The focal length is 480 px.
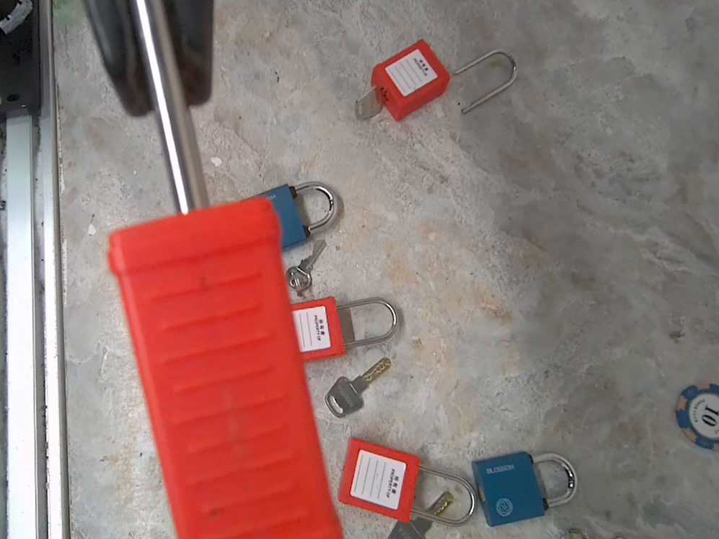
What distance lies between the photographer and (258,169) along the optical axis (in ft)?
1.240

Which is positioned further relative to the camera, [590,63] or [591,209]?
[590,63]

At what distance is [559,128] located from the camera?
1.340 feet

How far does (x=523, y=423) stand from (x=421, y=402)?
6.8 centimetres

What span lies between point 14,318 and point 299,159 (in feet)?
0.811

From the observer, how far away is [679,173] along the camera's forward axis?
0.407 meters

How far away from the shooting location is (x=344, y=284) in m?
0.361

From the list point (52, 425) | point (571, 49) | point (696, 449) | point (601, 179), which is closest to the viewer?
point (52, 425)

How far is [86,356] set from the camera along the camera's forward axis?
32.9 centimetres

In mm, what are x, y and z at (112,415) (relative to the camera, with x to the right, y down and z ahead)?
(-179, 99, 321)

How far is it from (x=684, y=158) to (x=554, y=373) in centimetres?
18.4

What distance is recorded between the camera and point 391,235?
374mm

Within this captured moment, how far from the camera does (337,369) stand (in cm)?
34.6

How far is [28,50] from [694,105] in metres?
0.531

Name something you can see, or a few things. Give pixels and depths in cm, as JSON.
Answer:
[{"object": "poker chip", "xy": [708, 416], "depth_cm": 36.0}]

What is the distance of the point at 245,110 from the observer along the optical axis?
1.278 ft

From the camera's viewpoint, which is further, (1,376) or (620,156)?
(620,156)

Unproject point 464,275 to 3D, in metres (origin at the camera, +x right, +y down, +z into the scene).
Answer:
(0.071, 0.006, 0.371)
